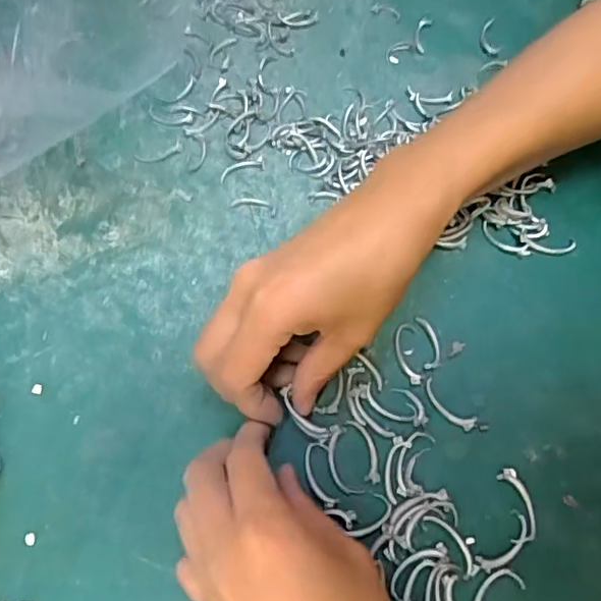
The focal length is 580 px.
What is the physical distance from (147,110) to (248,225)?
0.12 meters

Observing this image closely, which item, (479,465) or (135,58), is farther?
(135,58)

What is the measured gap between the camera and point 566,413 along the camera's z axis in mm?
299

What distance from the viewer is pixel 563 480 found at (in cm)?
28.6

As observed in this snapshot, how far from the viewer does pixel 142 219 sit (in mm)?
353

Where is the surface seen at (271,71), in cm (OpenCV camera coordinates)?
(-2.0, -16.1, 40.0)

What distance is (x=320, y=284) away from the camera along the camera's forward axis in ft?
0.78

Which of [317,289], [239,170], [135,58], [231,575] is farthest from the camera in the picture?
[135,58]

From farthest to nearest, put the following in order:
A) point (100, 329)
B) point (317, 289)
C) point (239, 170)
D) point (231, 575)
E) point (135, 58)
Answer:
point (135, 58) > point (239, 170) > point (100, 329) > point (317, 289) > point (231, 575)

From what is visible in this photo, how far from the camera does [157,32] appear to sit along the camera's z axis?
1.361 ft

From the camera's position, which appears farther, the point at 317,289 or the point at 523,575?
the point at 523,575

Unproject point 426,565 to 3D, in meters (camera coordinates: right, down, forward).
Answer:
(0.056, 0.118, 0.272)

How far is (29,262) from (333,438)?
0.21 m

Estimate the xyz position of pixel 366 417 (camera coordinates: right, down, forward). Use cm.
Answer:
(3.3, 5.8, 29.9)

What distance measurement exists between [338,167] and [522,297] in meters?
0.13

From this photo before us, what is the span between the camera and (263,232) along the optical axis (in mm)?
347

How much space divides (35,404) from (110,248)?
0.10 meters

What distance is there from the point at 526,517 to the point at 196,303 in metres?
0.20

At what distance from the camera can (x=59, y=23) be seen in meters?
0.41

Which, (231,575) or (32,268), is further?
(32,268)

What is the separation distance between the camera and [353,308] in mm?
245

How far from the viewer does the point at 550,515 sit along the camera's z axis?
0.28 metres

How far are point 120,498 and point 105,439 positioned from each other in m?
0.03
